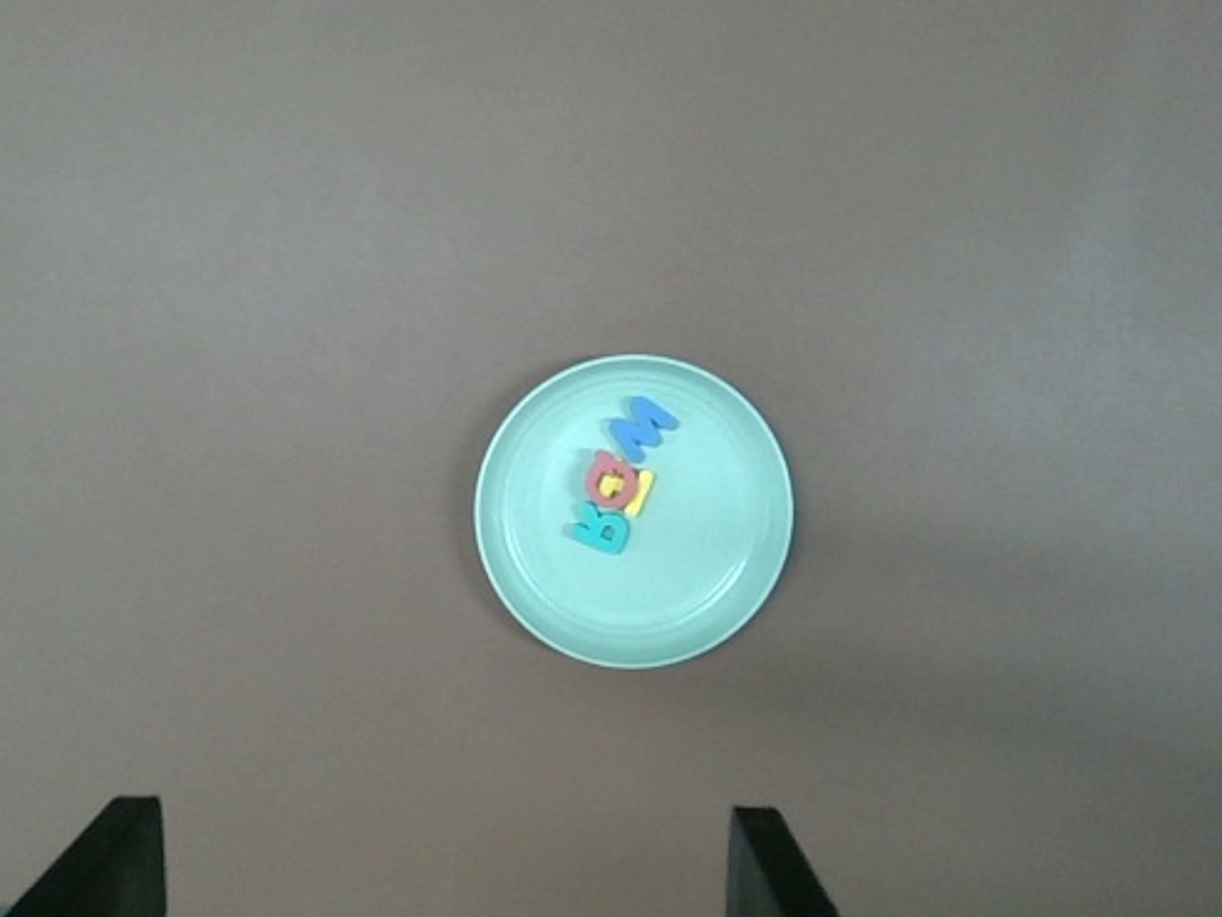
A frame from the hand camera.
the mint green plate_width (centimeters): 19.8
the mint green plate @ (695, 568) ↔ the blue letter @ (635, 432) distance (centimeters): 9.7
